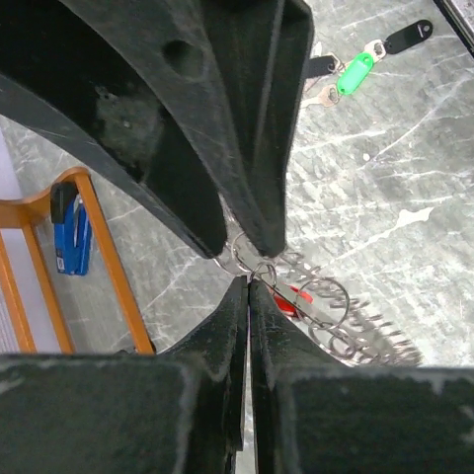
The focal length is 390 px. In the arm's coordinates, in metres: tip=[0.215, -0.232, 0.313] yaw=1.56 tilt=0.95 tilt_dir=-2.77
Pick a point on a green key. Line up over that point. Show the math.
Green key: at (356, 71)
Spot straight below the gripper: (393, 253)
Gap right in the image ≈ -0.038 m
Gap up in the image ≈ 0.202 m
Image right, in the arm's axes = (cos(yaw), sin(yaw)) = (cos(1.56), sin(1.56)) = (0.011, 1.000)
Image up, in the arm's axes = (-sin(yaw), cos(yaw)) = (-1.000, 0.011)
Move = gap right × image right + gap up × image up = -0.038 × (0.011, 1.000) + 0.202 × (-1.000, 0.011) = (-0.202, -0.036) m
New position = tip + move = (0.215, -0.232) + (-0.202, -0.036) = (0.013, -0.268) m
Distance to move = √((-0.202)² + (-0.036)²) = 0.205 m
Lined up before the move (within 0.02 m)? 0.205 ≥ 0.02, so no
